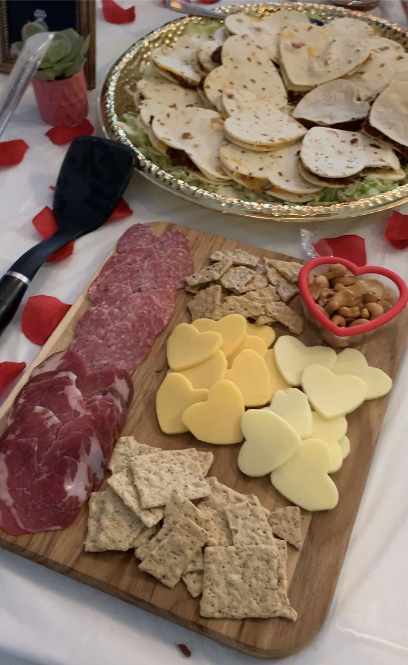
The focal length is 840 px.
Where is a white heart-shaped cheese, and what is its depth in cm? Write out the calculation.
Pixel: (266, 442)
Endpoints: (254, 476), (275, 414)
Size in pixels = √((275 − 254)² + (476 − 414)²) = 65 px
Real size ≈ 4.3 cm
Depth = focal length × real size ÷ size in pixels = 840 × 4.3 ÷ 65 = 55.6 cm
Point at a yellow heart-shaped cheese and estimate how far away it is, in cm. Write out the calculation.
Pixel: (307, 477)
Endpoints: (302, 441), (314, 510)
Size in pixels = √((314 − 302)² + (510 − 441)²) = 70 px
Real size ≈ 4.5 cm
Depth = focal length × real size ÷ size in pixels = 840 × 4.5 ÷ 70 = 54.0 cm
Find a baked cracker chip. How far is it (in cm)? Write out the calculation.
Pixel: (244, 583)
Endpoints: (204, 574), (286, 594)
Size in pixels = √((286 − 204)² + (594 − 574)²) = 84 px
Real size ≈ 5.0 cm
Depth = focal length × real size ÷ size in pixels = 840 × 5.0 ÷ 84 = 50.0 cm
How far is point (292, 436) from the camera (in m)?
0.546
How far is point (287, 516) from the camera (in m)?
0.529
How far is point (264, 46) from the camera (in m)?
0.772
